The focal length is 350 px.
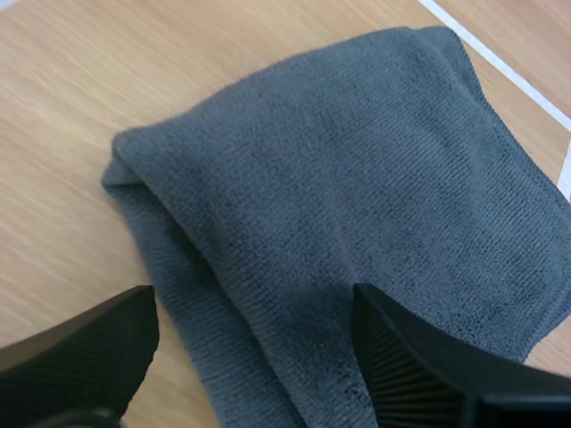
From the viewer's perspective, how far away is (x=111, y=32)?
0.161m

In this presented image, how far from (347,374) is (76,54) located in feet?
0.569

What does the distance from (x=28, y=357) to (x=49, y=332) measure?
0.54 inches

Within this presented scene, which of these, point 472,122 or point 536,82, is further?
point 536,82

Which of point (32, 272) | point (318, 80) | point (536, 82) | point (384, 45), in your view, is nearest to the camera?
point (32, 272)

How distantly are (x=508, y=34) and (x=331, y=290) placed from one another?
0.282 metres

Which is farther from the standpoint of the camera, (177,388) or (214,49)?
(214,49)

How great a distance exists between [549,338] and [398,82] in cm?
17.0

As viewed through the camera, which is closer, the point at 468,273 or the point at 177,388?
the point at 177,388

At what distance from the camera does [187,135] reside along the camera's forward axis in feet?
0.365

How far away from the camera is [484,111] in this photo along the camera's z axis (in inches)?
7.31

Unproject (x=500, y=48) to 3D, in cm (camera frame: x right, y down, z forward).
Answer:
(16.3, -12.7, 26.7)

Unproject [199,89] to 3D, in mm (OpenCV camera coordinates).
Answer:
(-45, -60, 168)

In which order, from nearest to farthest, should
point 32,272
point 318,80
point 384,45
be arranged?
point 32,272, point 318,80, point 384,45

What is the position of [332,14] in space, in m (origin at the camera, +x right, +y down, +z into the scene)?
(0.026, -0.123, 0.214)

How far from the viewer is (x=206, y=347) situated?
4.66 inches

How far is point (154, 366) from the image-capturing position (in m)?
0.129

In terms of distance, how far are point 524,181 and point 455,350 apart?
0.494ft

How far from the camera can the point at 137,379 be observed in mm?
104

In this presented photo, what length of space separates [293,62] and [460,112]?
0.296 ft

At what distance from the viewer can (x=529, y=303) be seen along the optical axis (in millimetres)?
165

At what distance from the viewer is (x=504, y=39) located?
0.272m

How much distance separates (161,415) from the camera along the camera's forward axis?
0.412ft
